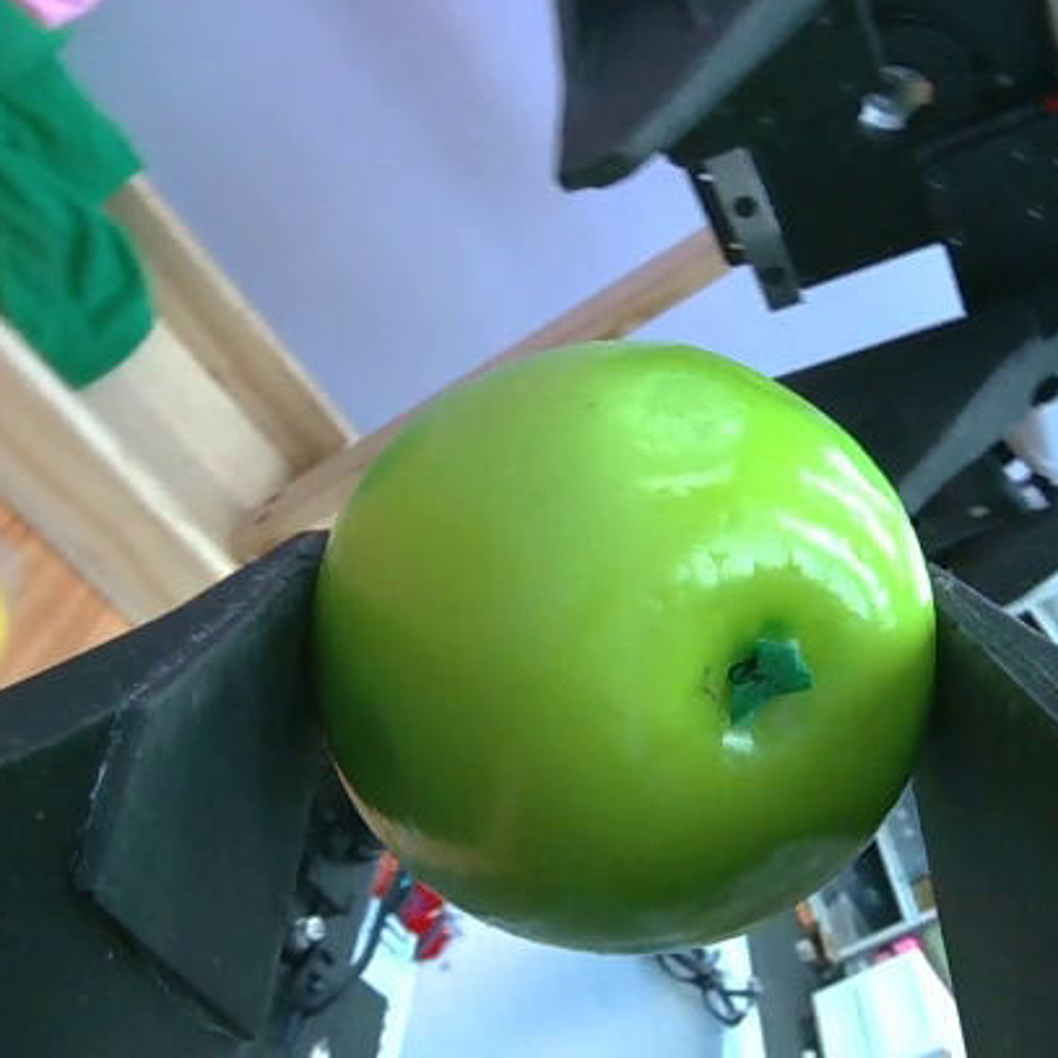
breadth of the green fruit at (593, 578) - 7.0 centimeters
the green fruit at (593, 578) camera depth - 10.0 centimeters
